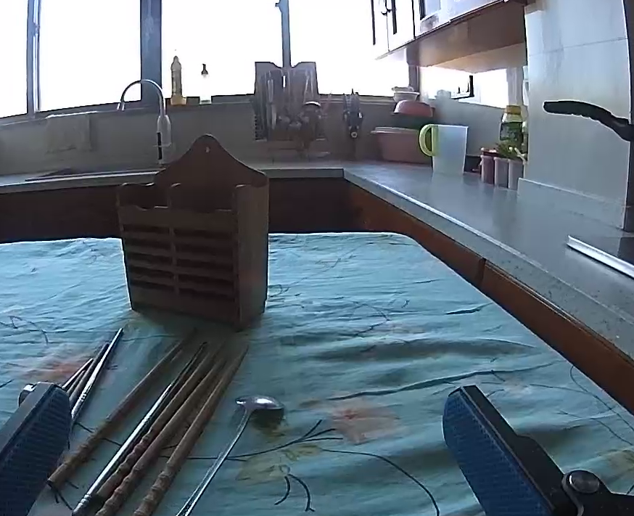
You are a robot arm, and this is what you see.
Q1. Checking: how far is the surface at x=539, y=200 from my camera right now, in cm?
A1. Along the camera's viewing axis, the surface at x=539, y=200 is 91.5 centimeters out.

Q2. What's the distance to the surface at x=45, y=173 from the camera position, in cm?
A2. From where the picture was taken, the surface at x=45, y=173 is about 168.6 centimeters away.

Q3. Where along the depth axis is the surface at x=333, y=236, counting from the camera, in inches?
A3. The surface at x=333, y=236 is at a depth of 30.9 inches.

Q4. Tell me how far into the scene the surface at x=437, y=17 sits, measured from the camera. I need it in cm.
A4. The z-distance from the camera to the surface at x=437, y=17 is 122.8 centimeters.

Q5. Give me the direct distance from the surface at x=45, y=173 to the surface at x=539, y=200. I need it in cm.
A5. The 3D distance between the surface at x=45, y=173 and the surface at x=539, y=200 comes to 187.7 centimeters.

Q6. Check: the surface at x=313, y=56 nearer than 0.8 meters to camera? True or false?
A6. False.

